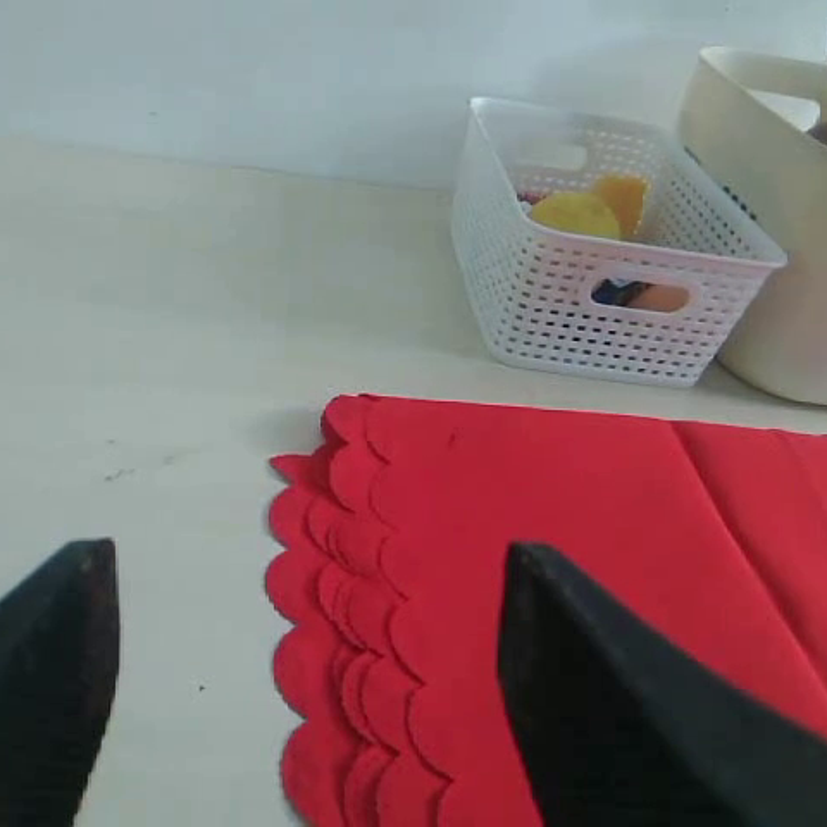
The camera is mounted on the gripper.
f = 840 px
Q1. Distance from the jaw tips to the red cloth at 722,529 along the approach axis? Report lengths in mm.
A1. 244

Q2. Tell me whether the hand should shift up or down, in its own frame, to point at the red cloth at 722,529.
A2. down

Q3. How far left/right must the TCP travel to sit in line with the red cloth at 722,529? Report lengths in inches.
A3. right 7.5

